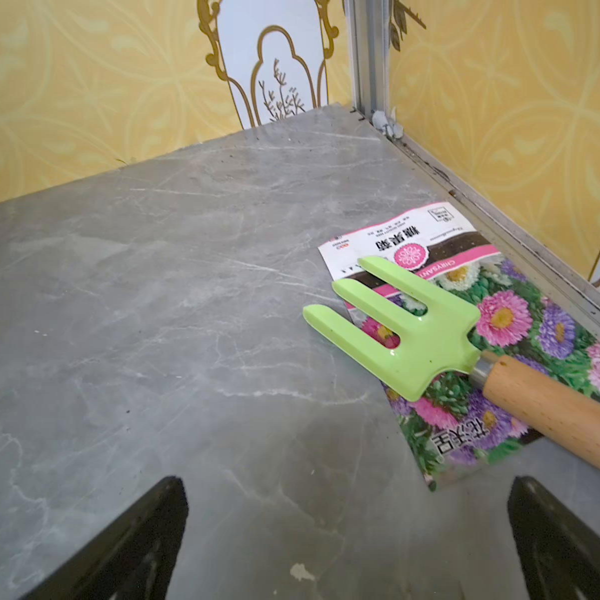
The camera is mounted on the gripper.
How far do I need to slide sideways to line up with the seed packet at x=540, y=322? A rough figure will do.
Right: 5 inches
How far do I need to slide sideways to line up with the green garden fork at x=416, y=327? A rough figure will do.
Right: 2 inches
How far in the gripper's pointing direction does the seed packet at x=540, y=322 lie beyond the fingertips? A rough figure will do.
Approximately 4 inches
Ignoring left-right and up-down, how far ahead of the fingers along the approach axis is the green garden fork at x=416, y=327? A rough figure will do.
Approximately 4 inches
